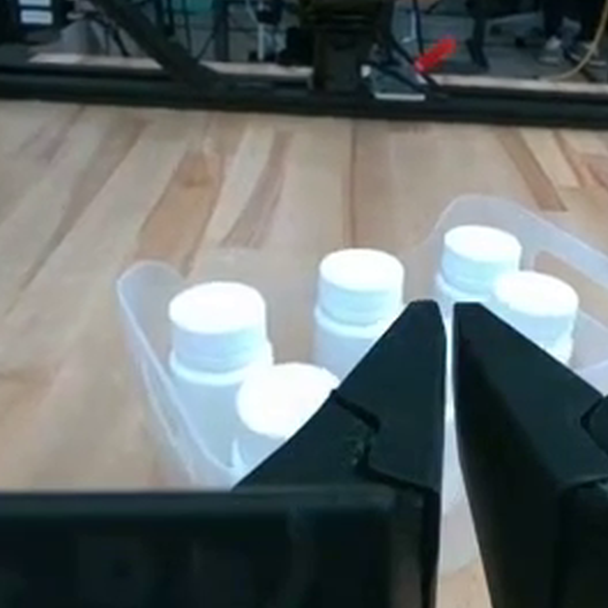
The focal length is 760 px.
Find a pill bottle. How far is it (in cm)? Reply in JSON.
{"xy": [537, 302], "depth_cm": 30.2}
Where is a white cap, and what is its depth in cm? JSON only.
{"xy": [219, 309], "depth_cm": 27.8}
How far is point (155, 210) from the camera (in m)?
0.533
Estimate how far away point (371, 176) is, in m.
0.619
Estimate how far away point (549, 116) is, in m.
0.775
